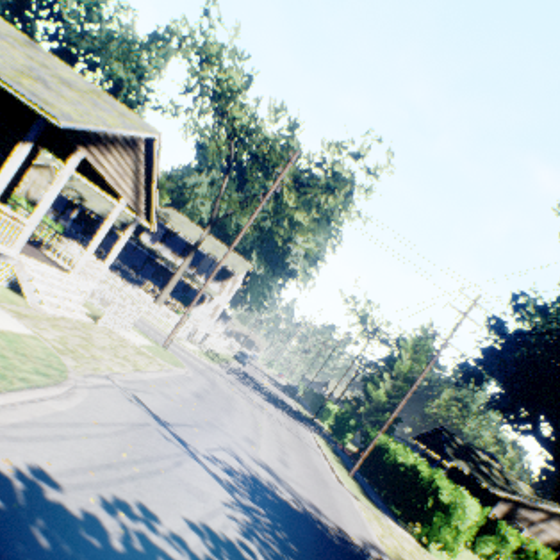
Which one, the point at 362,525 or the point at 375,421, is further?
the point at 375,421

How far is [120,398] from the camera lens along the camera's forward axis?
1297 cm

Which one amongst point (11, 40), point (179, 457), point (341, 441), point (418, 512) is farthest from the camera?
point (341, 441)

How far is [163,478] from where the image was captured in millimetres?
9501

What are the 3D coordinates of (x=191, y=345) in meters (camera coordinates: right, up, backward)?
(-7.14, -5.36, -45.36)

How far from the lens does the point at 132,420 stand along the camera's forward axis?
11862mm

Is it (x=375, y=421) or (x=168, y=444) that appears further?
(x=375, y=421)

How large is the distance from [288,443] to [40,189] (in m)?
50.2

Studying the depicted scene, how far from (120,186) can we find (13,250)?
523cm

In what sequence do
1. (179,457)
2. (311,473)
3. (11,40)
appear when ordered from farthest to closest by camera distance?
(311,473) → (11,40) → (179,457)

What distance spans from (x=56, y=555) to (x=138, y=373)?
1263cm

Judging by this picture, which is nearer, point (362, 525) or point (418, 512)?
point (362, 525)

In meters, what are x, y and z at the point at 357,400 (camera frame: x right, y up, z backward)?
(10.24, -16.17, -74.68)

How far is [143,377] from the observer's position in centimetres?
1762

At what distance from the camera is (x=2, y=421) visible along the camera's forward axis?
7456mm

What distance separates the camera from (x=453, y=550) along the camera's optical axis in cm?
2260

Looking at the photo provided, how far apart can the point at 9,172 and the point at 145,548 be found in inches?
423

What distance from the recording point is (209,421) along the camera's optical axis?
17.9 meters

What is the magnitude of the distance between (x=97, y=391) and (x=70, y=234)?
4676 centimetres

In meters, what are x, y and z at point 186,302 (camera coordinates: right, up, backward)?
(-9.88, -2.58, -59.95)

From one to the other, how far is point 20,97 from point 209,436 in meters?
9.58

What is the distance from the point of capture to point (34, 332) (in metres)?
13.5

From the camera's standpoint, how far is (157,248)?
60.6 metres
